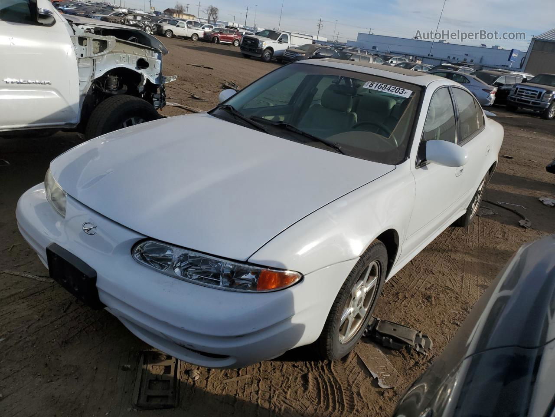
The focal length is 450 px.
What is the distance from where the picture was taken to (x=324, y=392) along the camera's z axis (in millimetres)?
2367

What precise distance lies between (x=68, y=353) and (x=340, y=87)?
252cm

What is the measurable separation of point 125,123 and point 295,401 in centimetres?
344

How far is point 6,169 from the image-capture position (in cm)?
453

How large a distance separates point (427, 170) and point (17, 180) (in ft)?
12.3

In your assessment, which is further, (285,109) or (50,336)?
(285,109)

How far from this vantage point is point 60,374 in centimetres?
223

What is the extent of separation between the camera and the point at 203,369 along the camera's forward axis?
2402 mm

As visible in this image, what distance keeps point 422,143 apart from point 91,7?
38.3 meters

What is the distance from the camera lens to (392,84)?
3.24m

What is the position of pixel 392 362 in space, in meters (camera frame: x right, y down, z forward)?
(0.69, 0.93, 2.68)

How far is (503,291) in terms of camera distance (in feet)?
5.70

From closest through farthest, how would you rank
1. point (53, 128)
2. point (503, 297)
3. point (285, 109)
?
point (503, 297)
point (285, 109)
point (53, 128)

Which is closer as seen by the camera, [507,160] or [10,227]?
[10,227]

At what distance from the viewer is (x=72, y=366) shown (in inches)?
90.0

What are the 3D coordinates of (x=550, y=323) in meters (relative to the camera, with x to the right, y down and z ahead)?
(0.86, 0.36, 1.41)

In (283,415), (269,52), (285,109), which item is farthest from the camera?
(269,52)

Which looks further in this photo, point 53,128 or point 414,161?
point 53,128

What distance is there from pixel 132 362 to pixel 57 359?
38 cm

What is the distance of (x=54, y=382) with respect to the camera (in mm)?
2176

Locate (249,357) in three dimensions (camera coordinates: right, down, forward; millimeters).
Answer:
(-120, 649, 1946)

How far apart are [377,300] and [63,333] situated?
1.91 meters

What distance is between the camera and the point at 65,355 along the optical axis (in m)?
2.34
